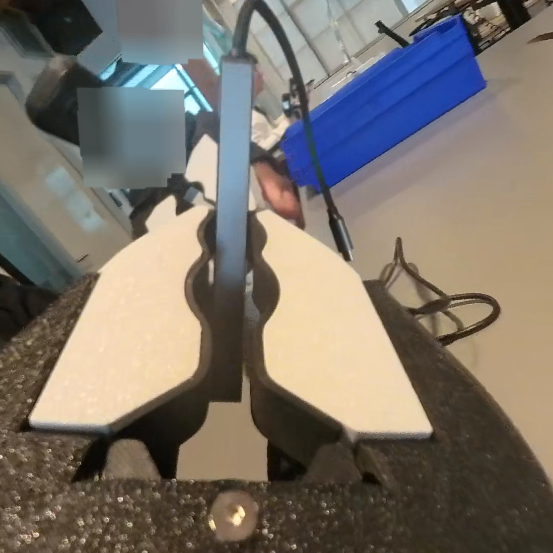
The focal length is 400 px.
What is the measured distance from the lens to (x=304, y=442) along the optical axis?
0.074 meters

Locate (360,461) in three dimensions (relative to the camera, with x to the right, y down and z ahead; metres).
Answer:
(0.012, 0.027, 0.066)

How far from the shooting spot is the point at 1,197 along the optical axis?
90.15 inches

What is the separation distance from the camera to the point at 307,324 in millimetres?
83

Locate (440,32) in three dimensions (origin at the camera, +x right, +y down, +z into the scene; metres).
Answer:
(0.224, -0.347, 0.558)

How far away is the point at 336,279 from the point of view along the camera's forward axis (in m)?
0.095

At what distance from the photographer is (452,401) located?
73mm

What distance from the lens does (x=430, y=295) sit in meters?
0.267

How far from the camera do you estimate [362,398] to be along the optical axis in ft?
0.233

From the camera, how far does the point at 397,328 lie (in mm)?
85

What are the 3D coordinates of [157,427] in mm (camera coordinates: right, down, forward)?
(-21, 25, 70)

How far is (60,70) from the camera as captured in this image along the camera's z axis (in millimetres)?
201
